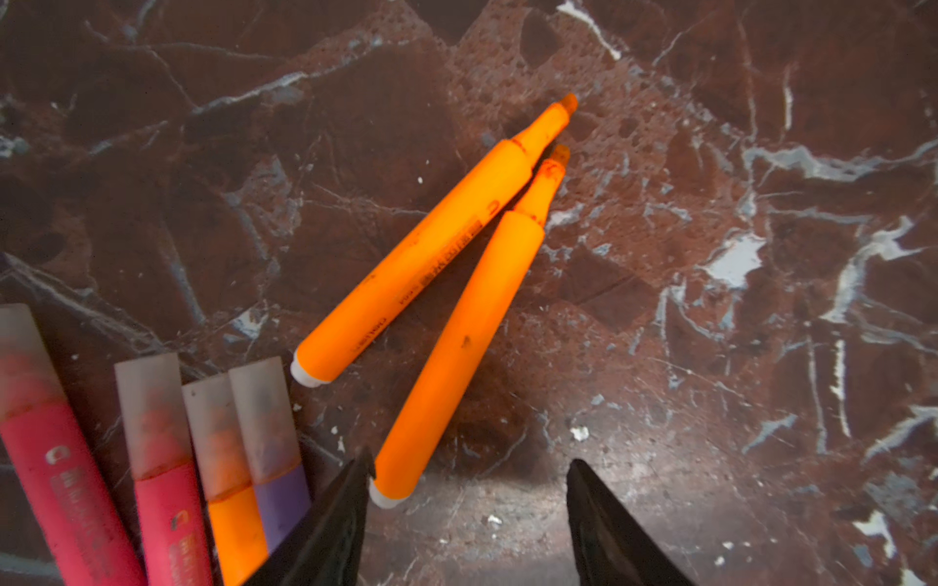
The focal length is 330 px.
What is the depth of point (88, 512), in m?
0.111
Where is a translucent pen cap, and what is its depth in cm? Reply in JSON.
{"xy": [148, 377], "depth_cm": 10.8}
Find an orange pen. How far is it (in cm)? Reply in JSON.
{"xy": [513, 249], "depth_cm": 10.3}
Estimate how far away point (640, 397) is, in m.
0.116
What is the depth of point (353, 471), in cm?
9.0
